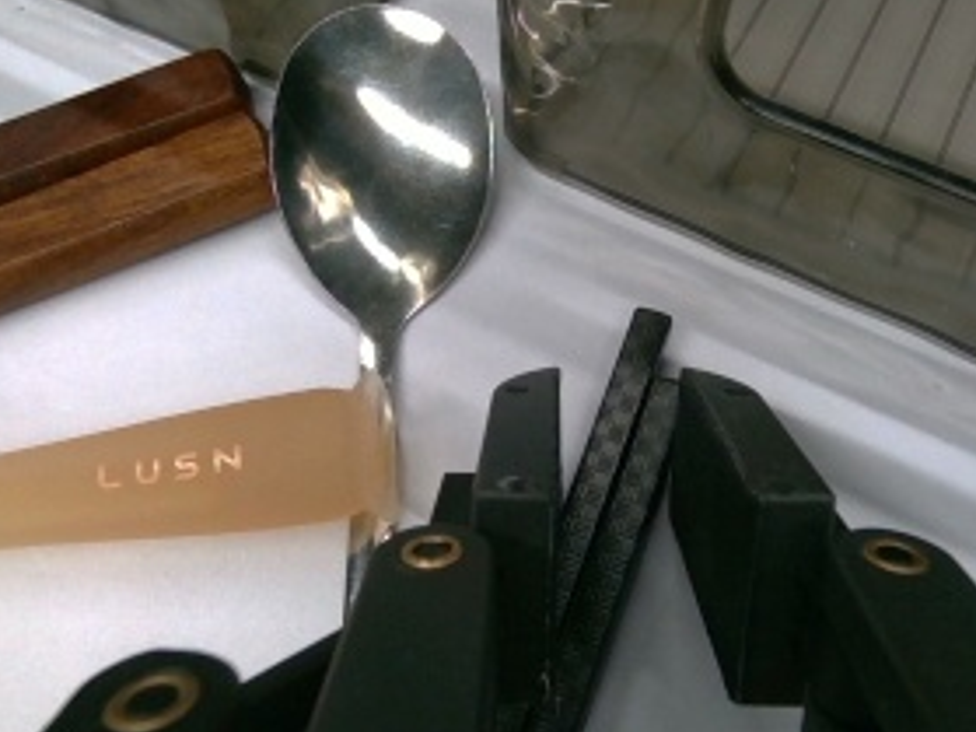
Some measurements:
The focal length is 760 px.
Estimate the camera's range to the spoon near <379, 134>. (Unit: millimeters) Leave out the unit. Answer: 120
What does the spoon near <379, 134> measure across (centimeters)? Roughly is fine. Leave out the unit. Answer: 3
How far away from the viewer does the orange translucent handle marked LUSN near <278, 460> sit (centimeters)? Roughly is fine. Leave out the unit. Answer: 10
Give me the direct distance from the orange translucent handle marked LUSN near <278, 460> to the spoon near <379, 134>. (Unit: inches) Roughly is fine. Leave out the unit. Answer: 2
